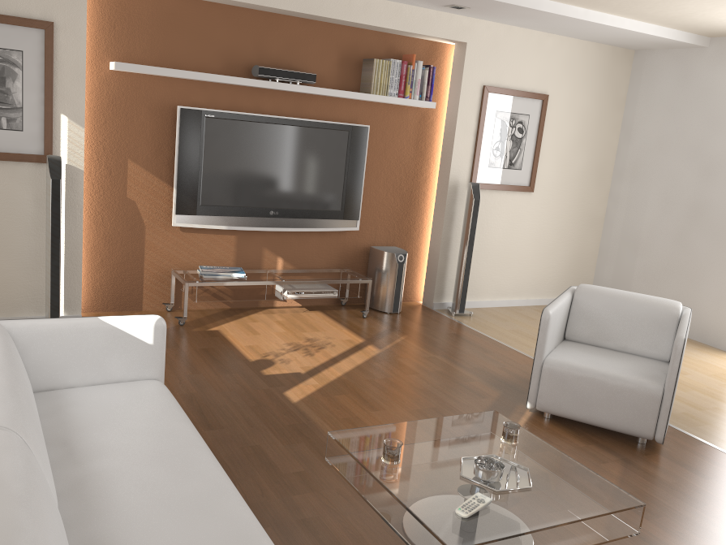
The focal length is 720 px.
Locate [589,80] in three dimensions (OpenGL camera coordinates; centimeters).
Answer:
(212, 179, -679)

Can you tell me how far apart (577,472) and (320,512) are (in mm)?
1060

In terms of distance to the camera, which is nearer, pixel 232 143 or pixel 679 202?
pixel 232 143

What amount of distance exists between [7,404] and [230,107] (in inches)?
149

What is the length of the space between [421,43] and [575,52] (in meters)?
1.53

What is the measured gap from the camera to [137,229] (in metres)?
5.35

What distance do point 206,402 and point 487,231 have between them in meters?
3.53

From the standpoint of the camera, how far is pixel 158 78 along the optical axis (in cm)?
518

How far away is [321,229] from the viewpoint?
19.7ft

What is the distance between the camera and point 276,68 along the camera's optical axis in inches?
213

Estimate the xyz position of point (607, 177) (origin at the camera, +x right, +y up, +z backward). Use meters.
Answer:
(2.43, 0.94, -7.19)

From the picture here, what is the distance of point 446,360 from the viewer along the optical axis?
5.11 meters

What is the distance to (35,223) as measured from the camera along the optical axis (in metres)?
4.77

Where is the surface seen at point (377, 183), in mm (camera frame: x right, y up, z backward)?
(126, 765, -6241)

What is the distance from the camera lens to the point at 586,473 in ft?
9.51

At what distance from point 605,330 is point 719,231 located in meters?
2.43

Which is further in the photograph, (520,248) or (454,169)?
(520,248)

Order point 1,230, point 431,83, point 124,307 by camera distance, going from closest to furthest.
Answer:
point 1,230, point 124,307, point 431,83

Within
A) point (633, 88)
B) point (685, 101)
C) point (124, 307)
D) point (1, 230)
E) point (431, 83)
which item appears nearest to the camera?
point (1, 230)

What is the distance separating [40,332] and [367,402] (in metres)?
1.91

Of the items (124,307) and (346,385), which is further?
(124,307)

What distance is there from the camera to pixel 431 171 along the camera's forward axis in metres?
6.48

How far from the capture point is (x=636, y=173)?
6960 millimetres
